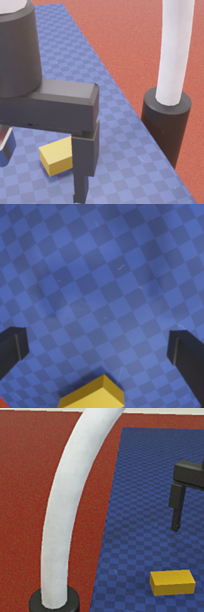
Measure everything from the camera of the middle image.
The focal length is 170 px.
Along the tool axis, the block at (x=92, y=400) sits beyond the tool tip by 3.6 cm.
